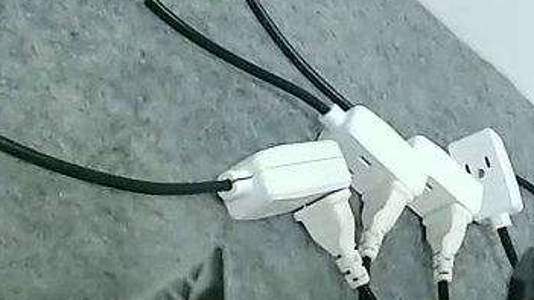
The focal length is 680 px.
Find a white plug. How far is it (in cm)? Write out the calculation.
Location: (479, 153)
Endpoints: (470, 134), (507, 224)
Size in the image = sqrt((507 - 470)**2 + (224 - 134)**2) = 97 px
Physical size ~ 5.6 cm
Depth = focal length * physical size / size in the image = 680 * 5.6 / 97 = 39.3 cm
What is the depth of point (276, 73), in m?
0.330
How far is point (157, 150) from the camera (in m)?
0.254
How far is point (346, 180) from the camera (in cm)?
27.7
